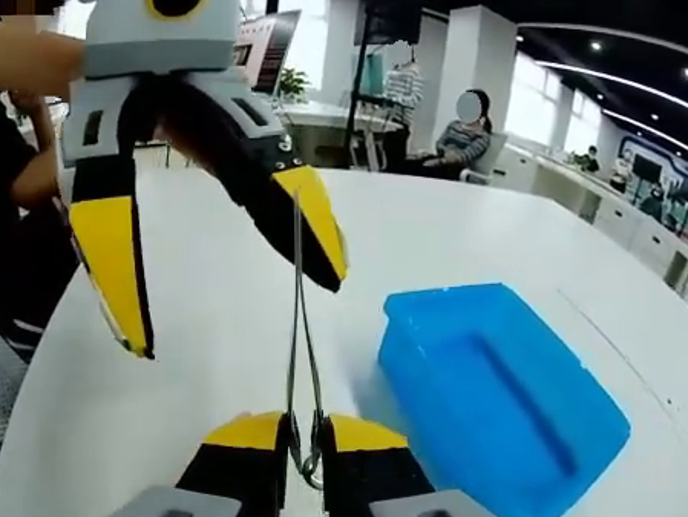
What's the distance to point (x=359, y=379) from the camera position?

8.3in or so.

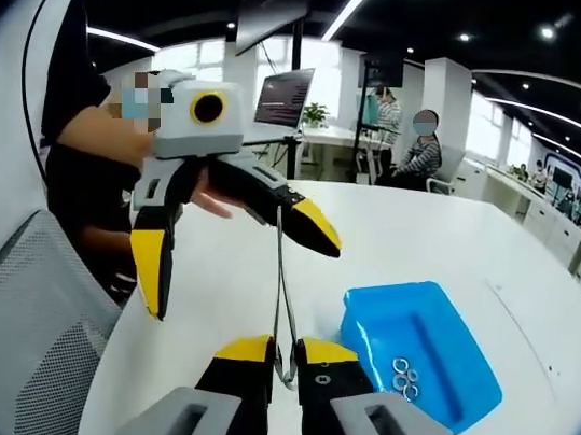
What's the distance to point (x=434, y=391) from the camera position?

5.5in or so.

